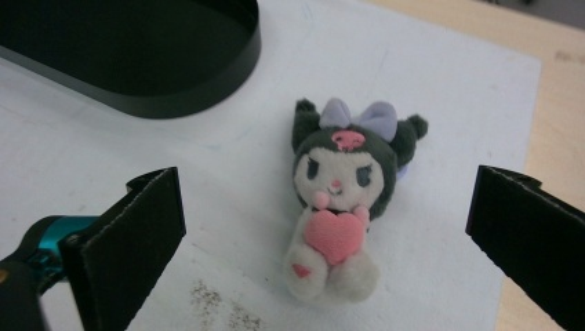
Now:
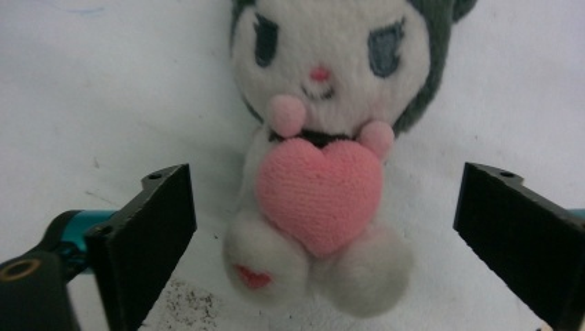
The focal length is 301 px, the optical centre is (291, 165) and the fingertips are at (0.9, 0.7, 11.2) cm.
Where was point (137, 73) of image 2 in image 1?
[233, 179]
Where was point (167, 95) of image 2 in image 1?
[247, 192]
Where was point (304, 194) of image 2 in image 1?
[328, 231]
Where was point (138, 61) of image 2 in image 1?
[234, 173]
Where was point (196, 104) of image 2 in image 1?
[262, 198]
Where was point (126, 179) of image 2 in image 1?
[217, 239]
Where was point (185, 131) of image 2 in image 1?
[255, 213]
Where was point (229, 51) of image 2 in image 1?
[293, 172]
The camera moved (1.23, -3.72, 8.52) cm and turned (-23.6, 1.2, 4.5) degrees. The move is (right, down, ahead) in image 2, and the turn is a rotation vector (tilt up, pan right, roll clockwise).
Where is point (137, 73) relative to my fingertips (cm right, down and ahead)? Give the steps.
Same point in image 1: (233, 179)
Lens distortion: small
Corrected for the turn = (233, 179) rotated by (23.6, -1.2, -4.5) degrees = (218, 55)
Parallax in x = 218 − 137 = 81 px
Pixels from centre = 218 − 291 = -73 px
Depth = (focal length × move right − pixels from centre × move ahead) / parallax = (301 × 1.23 − (-73) × 8.52) / 81 = (370.23 − (-621.96)) / 81 = 992.19 / 81 = 12.2 cm
Right of the camera = (x − centre x) × depth / focal length = (137 − 291) × 12.2 / 301 = -6.2 cm
Down from the camera = (y − centre y) × depth / focal length = (73 − 165) × 12.2 / 301 = -3.7 cm
Offset = (right, down, depth) − fingertips = (-6.2, -3.7, 12.2) − (0.9, 0.7, 11.2) = (-7.1, -4.4, 1.0) cm
Between the fingers? no
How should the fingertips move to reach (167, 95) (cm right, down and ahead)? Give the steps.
Same point in image 1: (247, 192)
Lens distortion: small
Corrected for the turn = (247, 192) rotated by (23.6, -1.2, -4.5) degrees = (235, 68)
Parallax in x = 235 − 167 = 68 px
Pixels from centre = 235 − 291 = -56 px
Depth = (focal length × move right − pixels from centre × move ahead) / parallax = (301 × 1.23 − (-56) × 8.52) / 68 = (370.23 − (-477.12)) / 68 = 847.35 / 68 = 12.5 cm
Right of the camera = (x − centre x) × depth / focal length = (167 − 291) × 12.5 / 301 = -5.1 cm
Down from the camera = (y − centre y) × depth / focal length = (95 − 165) × 12.5 / 301 = -2.9 cm
Offset = (right, down, depth) − fingertips = (-5.1, -2.9, 12.5) − (0.9, 0.7, 11.2) = (-6.0, -3.6, 1.3) cm
Between the fingers? no
